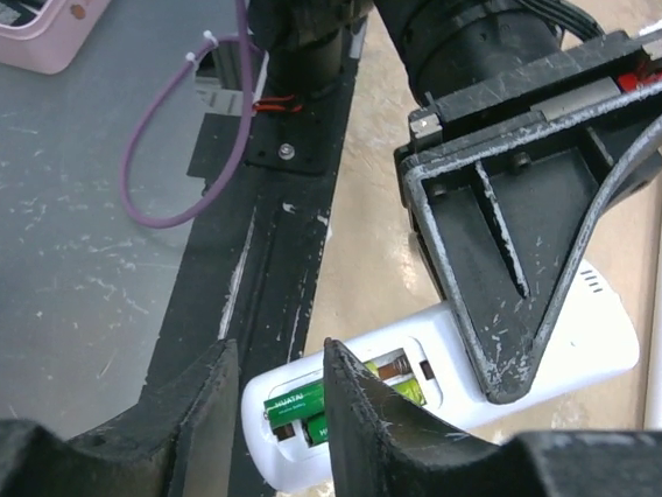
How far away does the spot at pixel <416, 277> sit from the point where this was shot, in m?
That's 0.389 m.
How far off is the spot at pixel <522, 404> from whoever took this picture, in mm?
I'd estimate 177 mm.
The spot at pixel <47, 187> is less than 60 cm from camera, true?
Yes.
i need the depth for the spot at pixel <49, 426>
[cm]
That's 34.2 cm.
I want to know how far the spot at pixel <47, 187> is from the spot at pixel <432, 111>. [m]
Approximately 0.371 m.
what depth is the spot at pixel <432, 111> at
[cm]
I'd estimate 17.6 cm.
